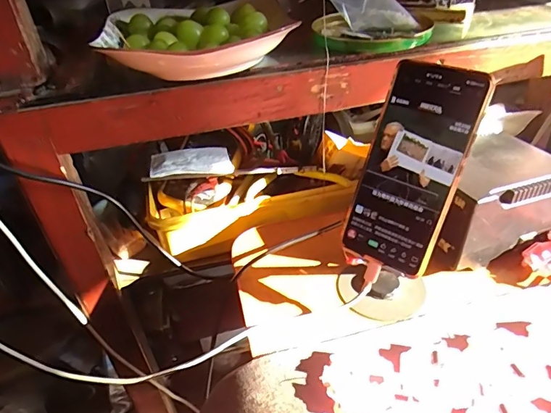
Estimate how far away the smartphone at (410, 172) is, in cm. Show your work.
Edge pixels: (443, 65), (366, 283)
Actual span across the line of sight ≈ 18.7 cm
Apparent span = √((443 − 366)² + (283 − 65)²) = 231 px
Focal length ≈ 420 px
Distance = focal length × actual span ÷ apparent span = 420 × 18.7 ÷ 231 = 34.0 cm
